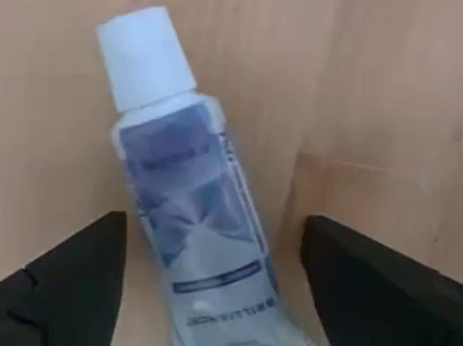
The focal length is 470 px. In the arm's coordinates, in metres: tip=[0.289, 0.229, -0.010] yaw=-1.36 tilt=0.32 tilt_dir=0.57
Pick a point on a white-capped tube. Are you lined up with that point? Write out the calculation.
White-capped tube: at (184, 213)
Going straight down, the gripper lands at: (227, 229)
Gap right in the picture ≈ -0.009 m
Gap up in the picture ≈ 0.008 m
Picture right, in the arm's axes = (cos(yaw), sin(yaw)) = (cos(-1.36), sin(-1.36)) = (0.209, -0.978)
Picture up, in the arm's axes = (-sin(yaw), cos(yaw)) = (0.978, 0.209)
Move = gap right × picture right + gap up × picture up = -0.009 × (0.209, -0.978) + 0.008 × (0.978, 0.209) = (0.006, 0.010) m
New position = tip + move = (0.289, 0.229) + (0.006, 0.010) = (0.295, 0.239) m
Distance to move = √(0.006² + 0.010²) = 0.012 m
Lined up (within 0.02 m)? 0.012 < 0.02, so yes
